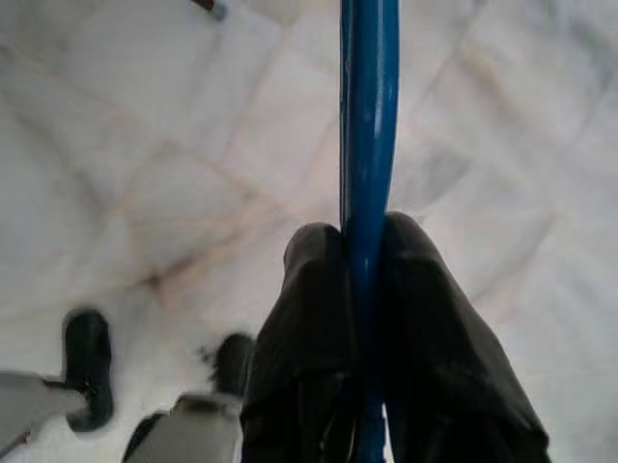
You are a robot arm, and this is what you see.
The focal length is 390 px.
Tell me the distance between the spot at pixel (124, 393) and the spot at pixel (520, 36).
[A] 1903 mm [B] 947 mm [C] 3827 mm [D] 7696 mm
[B]
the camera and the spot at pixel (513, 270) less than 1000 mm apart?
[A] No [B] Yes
[B]
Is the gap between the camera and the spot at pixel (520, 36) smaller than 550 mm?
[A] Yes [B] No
[B]
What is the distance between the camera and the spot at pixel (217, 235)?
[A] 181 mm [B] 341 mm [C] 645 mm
[C]
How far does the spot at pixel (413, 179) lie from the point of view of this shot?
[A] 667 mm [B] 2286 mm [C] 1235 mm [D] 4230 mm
[A]
